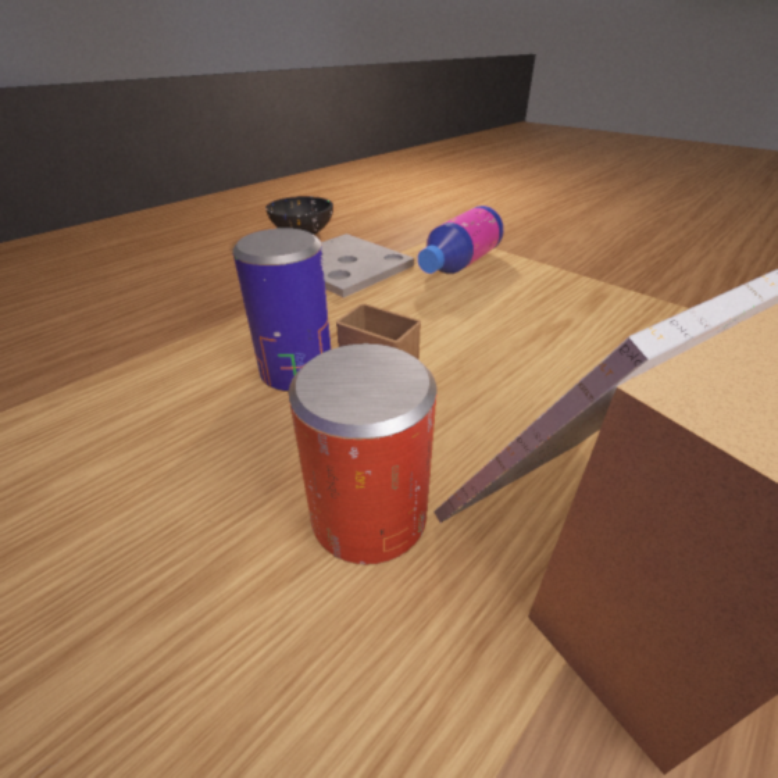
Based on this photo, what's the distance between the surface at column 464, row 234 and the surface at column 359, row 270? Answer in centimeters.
13.6 cm
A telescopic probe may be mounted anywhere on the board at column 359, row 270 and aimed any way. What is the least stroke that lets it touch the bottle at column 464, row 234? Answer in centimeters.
1.9 cm
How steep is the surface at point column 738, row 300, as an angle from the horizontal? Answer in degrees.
25°
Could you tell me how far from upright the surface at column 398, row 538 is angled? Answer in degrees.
0°
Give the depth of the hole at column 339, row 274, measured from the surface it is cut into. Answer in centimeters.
0.8 cm
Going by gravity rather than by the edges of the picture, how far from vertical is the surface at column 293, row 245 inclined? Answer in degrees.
89°
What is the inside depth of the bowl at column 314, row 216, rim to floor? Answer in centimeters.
3.4 cm
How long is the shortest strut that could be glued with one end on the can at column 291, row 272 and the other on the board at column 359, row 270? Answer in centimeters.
11.9 cm
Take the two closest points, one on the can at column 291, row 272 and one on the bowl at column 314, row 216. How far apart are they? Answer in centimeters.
28.7 cm
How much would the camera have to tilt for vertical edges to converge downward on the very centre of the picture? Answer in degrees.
52°
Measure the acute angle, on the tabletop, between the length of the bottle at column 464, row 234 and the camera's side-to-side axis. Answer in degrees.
53°
